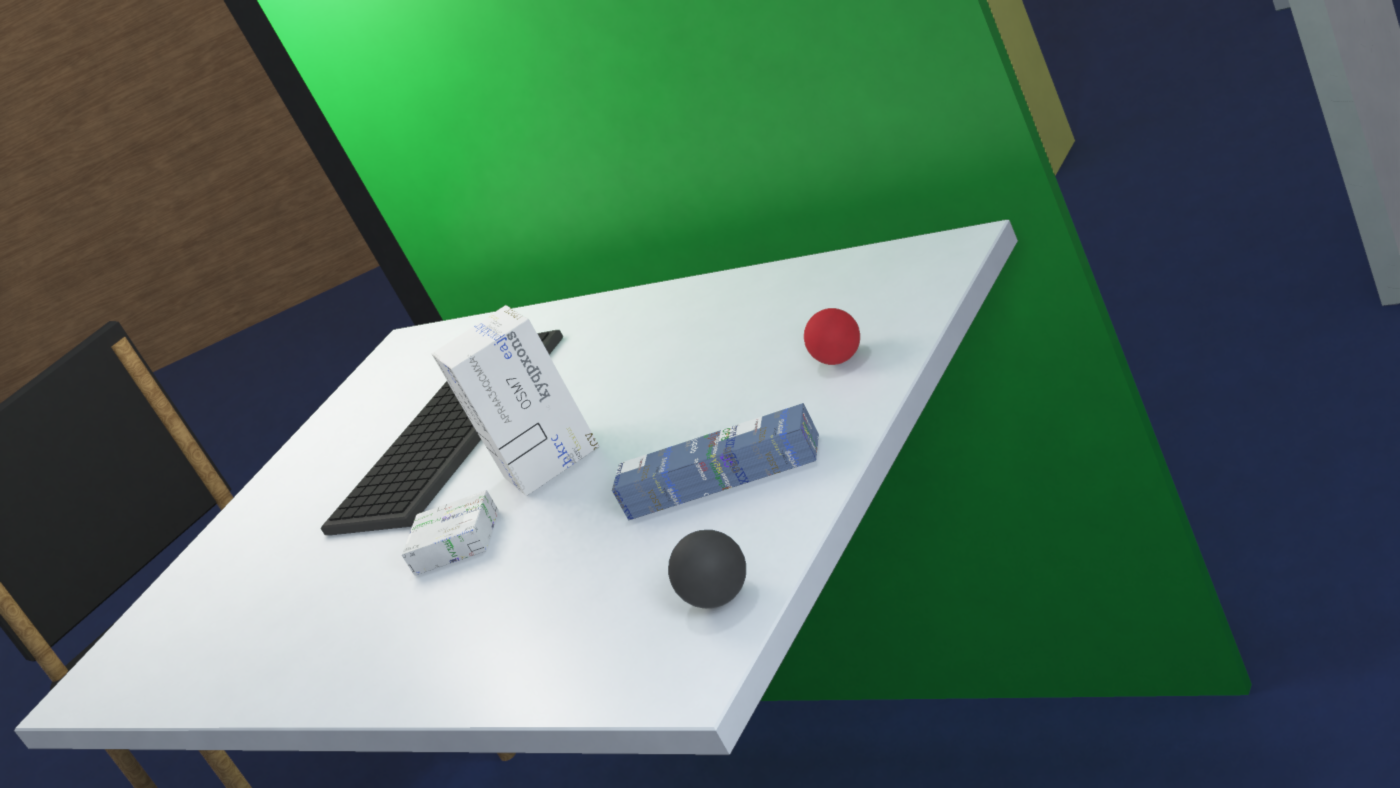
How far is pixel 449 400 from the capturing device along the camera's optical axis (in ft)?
6.981

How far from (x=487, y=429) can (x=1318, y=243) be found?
1890 millimetres

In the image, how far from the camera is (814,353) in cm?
180.0

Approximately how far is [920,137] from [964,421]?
0.400m

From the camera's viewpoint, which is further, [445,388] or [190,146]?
[190,146]

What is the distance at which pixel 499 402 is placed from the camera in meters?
1.835

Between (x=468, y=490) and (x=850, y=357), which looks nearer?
(x=850, y=357)

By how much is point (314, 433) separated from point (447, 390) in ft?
0.729

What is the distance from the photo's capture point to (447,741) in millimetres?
1582

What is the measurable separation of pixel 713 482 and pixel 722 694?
1.009 ft

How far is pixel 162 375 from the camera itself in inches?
210.93

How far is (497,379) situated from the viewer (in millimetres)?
1828

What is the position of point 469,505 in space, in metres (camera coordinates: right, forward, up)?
(-0.234, 1.848, -0.113)

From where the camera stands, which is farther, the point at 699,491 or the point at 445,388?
the point at 445,388

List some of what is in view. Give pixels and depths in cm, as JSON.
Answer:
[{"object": "ball", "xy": [707, 569], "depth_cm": 150.6}]

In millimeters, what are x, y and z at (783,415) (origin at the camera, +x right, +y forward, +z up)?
(78, 1697, -20)

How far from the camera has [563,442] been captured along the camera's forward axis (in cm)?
187.7

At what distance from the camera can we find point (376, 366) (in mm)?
2372
